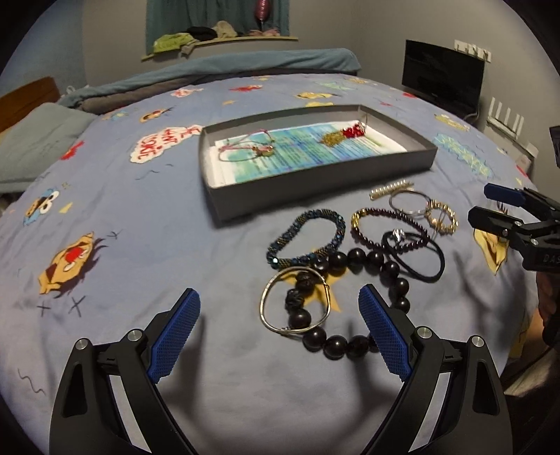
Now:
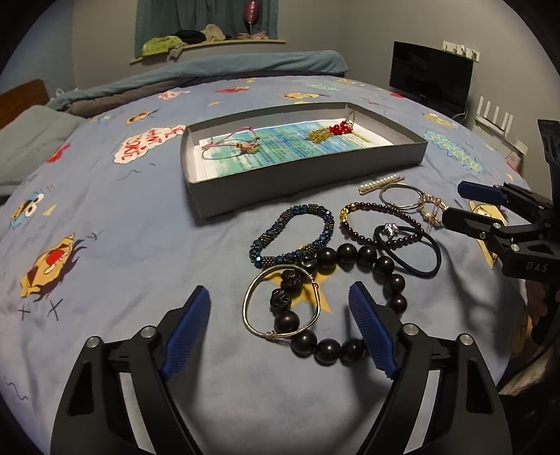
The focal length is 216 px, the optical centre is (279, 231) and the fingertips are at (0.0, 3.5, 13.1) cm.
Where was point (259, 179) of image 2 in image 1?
[275, 184]
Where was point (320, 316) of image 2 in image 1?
[330, 314]
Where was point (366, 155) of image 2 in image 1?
[378, 161]
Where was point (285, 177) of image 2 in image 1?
[300, 182]
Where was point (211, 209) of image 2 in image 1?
[230, 212]
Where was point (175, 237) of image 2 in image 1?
[195, 238]
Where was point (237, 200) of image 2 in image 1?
[254, 203]
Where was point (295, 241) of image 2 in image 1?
[309, 244]
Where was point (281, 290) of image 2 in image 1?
[295, 290]
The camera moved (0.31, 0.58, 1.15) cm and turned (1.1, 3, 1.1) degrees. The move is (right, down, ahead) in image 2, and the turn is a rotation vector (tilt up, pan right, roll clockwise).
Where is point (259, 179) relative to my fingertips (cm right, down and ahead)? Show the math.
In image 1: (275, 184)
Lens distortion: small
With the camera's turn undone = (275, 184) rotated by (-1.1, -3, -1.1) degrees = (263, 188)
Parallax in y = 188 - 179 = 9 px, too small to triangulate
Estimated depth ≈ 16.8 cm
Right of the camera ≈ -1.7 cm
Down from the camera ≈ -4.1 cm
Offset = (right, down, depth) - fingertips = (-1.7, -4.1, 16.8) - (0.0, 3.5, 13.1) = (-1.7, -7.6, 3.7) cm
Would the fingertips close on that exact spot? no
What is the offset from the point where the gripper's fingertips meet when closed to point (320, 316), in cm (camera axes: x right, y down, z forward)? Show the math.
In image 1: (330, 314)
Lens distortion: small
With the camera's turn undone = (330, 314) rotated by (-1.1, -3, -1.1) degrees = (320, 317)
Parallax in y = 317 - 316 = 1 px, too small to triangulate
Estimated depth ≈ 12.2 cm
Right of the camera ≈ 2.5 cm
Down from the camera ≈ 5.2 cm
Offset = (right, down, depth) - fingertips = (2.5, 5.2, 12.2) - (0.0, 3.5, 13.1) = (2.5, 1.7, -0.9) cm
Would the fingertips close on that exact spot? maybe
